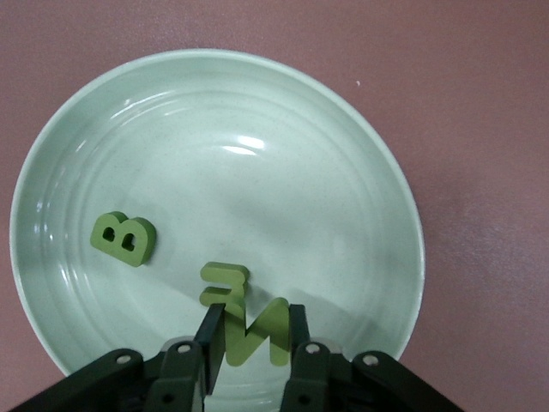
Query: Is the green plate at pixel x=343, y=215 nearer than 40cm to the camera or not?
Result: yes
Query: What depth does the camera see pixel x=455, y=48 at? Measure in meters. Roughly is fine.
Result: 0.15m from the camera.
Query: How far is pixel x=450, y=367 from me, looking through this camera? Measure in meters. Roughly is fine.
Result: That's 0.19m.
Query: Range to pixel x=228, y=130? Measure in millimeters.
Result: Roughly 165mm.
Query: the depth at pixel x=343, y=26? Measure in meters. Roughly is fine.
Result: The depth is 0.15m.
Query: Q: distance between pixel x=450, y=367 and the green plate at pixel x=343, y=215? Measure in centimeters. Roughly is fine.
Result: I'd say 11cm.
